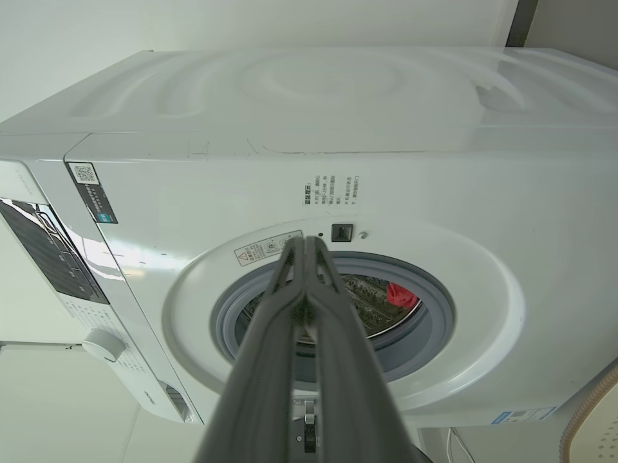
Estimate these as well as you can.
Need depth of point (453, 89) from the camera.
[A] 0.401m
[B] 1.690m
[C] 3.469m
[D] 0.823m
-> [A] 0.401m
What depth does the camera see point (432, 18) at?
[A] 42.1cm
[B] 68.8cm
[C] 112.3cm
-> [B] 68.8cm
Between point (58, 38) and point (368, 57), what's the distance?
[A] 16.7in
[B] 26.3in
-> [B] 26.3in
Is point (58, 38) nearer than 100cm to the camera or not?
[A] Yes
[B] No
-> [A] Yes
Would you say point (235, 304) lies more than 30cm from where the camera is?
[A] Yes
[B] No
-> [A] Yes
